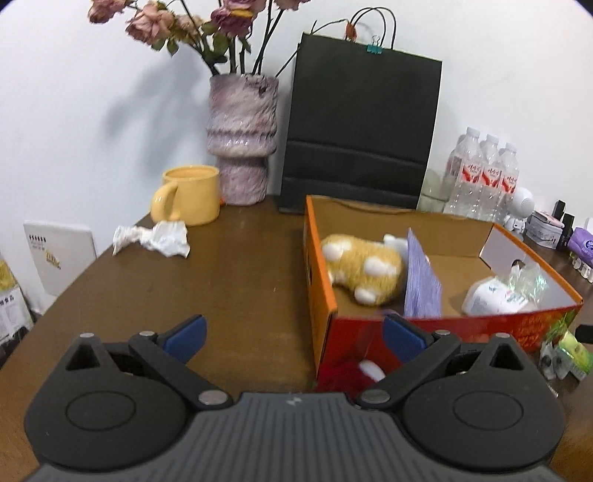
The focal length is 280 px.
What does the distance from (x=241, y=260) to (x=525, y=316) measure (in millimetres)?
321

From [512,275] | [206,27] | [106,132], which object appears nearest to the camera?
[512,275]

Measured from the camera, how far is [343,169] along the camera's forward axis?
46.3cm

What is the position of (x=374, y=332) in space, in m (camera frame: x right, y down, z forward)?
(0.051, 0.054, 0.168)

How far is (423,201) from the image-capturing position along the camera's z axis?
54.1 centimetres

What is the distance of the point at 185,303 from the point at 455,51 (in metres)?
0.698

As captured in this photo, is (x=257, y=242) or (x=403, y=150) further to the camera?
(x=403, y=150)

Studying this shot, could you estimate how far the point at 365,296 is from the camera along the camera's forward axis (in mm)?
267

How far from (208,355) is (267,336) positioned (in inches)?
2.19

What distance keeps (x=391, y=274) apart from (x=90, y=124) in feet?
2.532

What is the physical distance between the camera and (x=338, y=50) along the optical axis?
1.231 ft

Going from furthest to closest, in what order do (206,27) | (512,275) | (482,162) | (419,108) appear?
(482,162) > (419,108) > (206,27) > (512,275)

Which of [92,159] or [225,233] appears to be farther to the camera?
[92,159]

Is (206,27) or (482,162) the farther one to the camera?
(482,162)

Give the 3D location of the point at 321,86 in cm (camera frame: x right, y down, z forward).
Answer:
(4.4, -26.9, 40.3)

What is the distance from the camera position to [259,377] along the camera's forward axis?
19.6 centimetres

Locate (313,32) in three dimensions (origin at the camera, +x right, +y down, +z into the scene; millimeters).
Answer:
(33, -394, 391)

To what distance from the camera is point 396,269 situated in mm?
255

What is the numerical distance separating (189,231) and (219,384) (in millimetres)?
268

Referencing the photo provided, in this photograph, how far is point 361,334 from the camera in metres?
0.169

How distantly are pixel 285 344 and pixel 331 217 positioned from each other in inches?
7.83

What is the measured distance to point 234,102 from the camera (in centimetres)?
40.2

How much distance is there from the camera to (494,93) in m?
0.453
